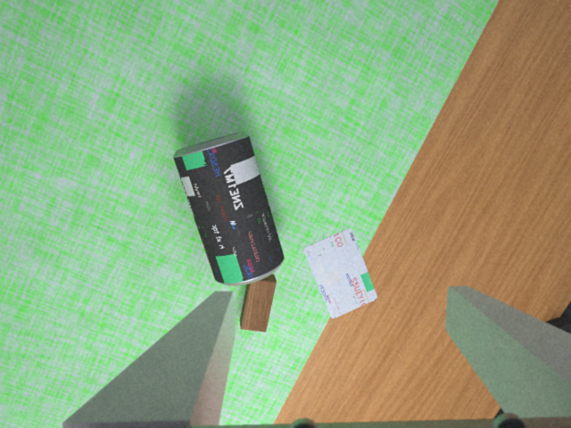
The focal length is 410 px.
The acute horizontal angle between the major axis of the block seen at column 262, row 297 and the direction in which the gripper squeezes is 77 degrees.
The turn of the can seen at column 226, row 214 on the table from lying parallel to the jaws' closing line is 76 degrees.
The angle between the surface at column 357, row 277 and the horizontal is 0 degrees.
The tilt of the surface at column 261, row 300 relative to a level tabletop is 0 degrees.
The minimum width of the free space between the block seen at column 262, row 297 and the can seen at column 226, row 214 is 11 millimeters.
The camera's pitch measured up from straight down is 15 degrees.
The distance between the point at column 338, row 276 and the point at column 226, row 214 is 155 millimeters.
